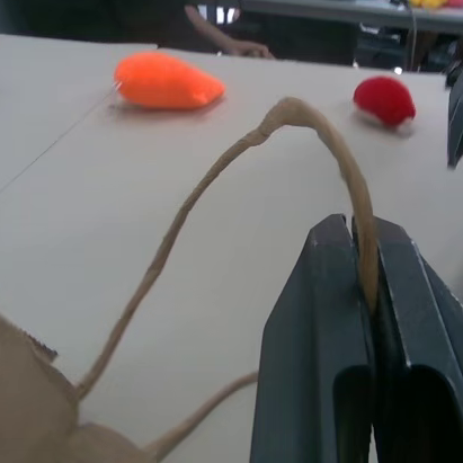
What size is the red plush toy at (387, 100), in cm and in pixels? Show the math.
Actual size ~ 6.8 cm
Endpoints: (361, 83), (413, 116)
Size in the image = sqrt((413 - 361)**2 + (116 - 83)**2) = 62 px
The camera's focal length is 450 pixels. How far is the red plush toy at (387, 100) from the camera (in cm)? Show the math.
Depth = focal length * actual size / size in the image = 450 * 6.8 / 62 = 49.4 cm
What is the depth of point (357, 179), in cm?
7.6
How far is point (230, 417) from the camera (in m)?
0.207
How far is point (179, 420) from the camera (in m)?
0.204
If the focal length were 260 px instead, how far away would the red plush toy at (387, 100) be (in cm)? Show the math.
Depth = focal length * actual size / size in the image = 260 * 6.8 / 62 = 28.5 cm
